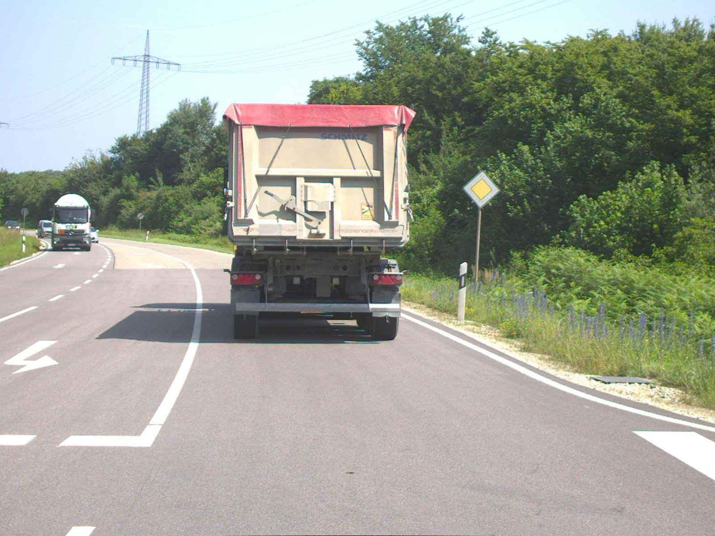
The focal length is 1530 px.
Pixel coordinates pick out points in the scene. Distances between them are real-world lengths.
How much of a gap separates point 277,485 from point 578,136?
41.8 metres

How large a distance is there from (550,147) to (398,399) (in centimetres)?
3966

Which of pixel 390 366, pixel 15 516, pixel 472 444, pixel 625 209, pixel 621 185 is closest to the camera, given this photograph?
pixel 15 516

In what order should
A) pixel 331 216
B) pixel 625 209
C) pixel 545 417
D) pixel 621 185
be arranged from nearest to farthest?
pixel 545 417 < pixel 331 216 < pixel 625 209 < pixel 621 185

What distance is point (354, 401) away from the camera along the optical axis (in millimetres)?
14647

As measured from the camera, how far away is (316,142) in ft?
69.4

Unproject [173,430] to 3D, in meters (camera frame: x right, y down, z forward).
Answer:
(-1.49, 1.30, 12.35)

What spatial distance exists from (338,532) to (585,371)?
11.0 m

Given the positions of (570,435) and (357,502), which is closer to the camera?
(357,502)

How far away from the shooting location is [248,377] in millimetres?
16796

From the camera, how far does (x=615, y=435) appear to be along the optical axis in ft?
40.9

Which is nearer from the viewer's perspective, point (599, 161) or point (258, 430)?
point (258, 430)

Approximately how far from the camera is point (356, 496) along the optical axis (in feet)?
30.4

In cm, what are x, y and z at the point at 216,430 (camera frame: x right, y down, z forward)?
(-114, 131, 1240)

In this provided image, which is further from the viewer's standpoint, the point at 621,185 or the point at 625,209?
the point at 621,185

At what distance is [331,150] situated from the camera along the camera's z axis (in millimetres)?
21160

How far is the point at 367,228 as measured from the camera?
2068 cm

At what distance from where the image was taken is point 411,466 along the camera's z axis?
415 inches

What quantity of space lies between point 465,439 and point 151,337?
11564mm

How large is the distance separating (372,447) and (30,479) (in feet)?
9.36

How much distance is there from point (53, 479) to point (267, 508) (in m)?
1.67

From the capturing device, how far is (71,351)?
1993 cm

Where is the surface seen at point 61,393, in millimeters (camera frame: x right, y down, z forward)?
(-2890, 1214, 14936)
